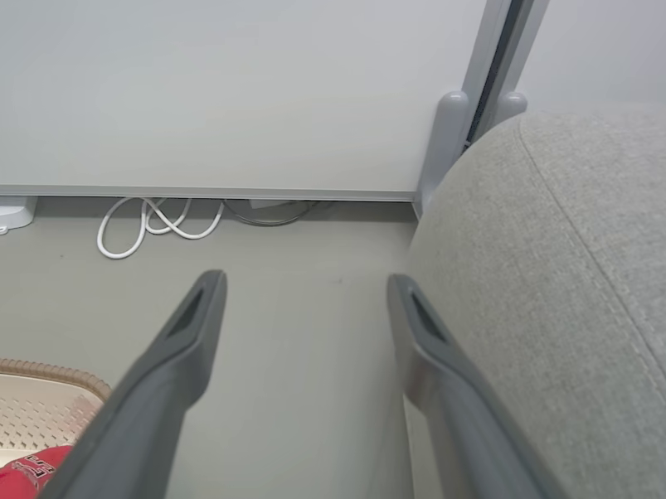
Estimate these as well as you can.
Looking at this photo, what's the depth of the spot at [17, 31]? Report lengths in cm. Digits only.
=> 45.1
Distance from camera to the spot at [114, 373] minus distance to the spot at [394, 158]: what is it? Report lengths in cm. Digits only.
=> -13.5
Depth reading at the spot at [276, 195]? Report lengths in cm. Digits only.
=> 64.1
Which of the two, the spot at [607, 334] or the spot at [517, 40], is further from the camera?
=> spot at [517, 40]
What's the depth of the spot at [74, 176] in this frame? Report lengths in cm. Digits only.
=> 59.3
